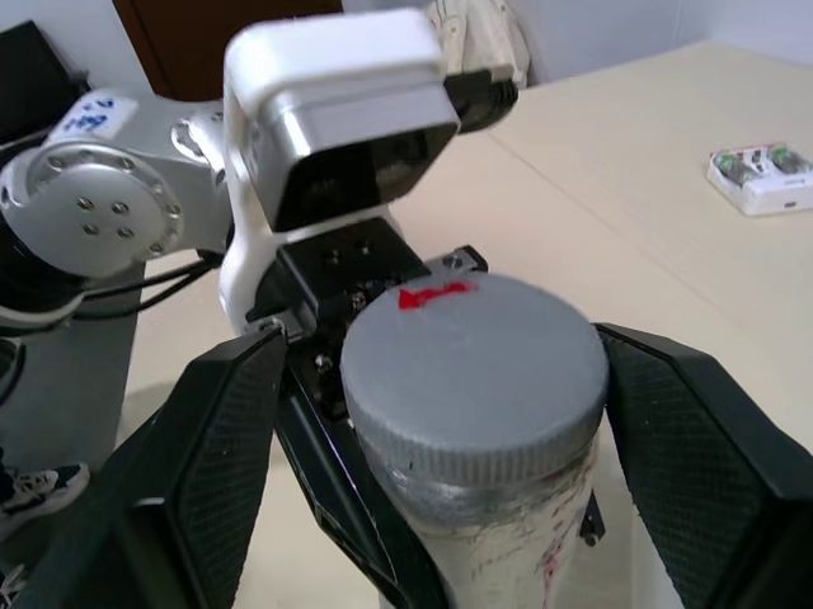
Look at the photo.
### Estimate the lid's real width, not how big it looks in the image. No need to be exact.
Approx. 0.04 metres

